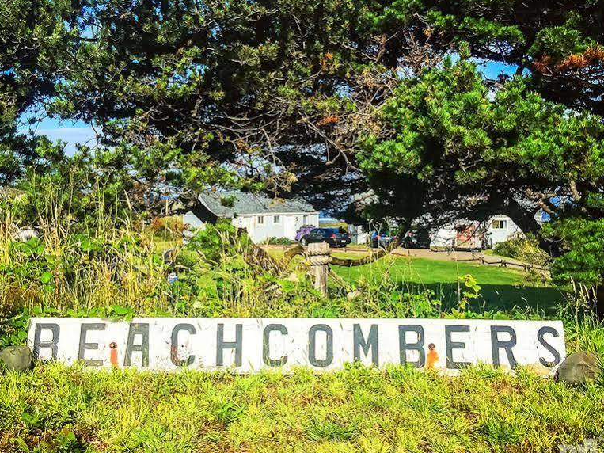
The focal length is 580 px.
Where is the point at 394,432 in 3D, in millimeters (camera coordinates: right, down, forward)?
(626, 1392, 3959)

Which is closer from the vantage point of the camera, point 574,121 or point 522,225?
point 574,121

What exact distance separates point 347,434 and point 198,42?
7593 millimetres

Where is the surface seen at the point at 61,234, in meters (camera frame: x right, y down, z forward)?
(-3.02, 0.10, 7.24)

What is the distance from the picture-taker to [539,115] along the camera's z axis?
7.47 metres

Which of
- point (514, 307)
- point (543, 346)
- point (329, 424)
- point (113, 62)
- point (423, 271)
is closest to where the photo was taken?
point (329, 424)

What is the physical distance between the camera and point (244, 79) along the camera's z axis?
990cm

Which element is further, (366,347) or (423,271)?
(423,271)

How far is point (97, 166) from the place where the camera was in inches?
356

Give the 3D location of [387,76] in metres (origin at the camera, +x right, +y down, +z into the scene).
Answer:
(1.52, -2.66, 10.20)

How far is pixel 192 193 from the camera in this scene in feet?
30.9

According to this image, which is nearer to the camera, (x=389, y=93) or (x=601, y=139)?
(x=601, y=139)

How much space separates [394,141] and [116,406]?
533cm

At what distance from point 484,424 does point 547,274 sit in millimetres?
7905

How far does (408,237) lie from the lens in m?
10.2

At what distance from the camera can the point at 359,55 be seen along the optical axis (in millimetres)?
10848

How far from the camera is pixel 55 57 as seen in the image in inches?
356

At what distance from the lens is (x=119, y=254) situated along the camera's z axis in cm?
657

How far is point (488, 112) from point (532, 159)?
2.65 ft

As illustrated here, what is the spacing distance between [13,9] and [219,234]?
568 cm

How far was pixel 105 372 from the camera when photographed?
207 inches

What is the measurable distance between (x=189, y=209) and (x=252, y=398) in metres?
6.20

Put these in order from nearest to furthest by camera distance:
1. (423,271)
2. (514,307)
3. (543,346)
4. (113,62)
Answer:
1. (543,346)
2. (514,307)
3. (113,62)
4. (423,271)
